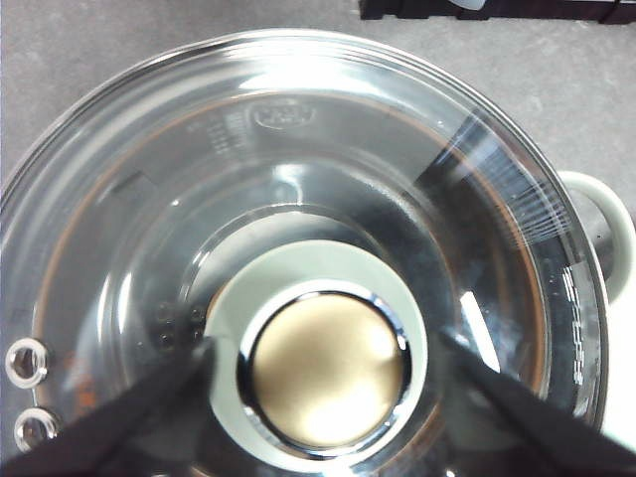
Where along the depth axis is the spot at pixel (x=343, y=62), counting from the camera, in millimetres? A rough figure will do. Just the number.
182
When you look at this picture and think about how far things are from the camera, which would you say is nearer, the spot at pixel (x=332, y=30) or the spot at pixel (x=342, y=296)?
spot at pixel (x=342, y=296)
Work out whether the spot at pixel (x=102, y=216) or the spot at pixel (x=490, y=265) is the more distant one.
spot at pixel (x=490, y=265)
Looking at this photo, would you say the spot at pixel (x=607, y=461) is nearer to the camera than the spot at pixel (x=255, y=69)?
Yep.
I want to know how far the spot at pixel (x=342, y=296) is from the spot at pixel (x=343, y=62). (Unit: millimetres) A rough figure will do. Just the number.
108
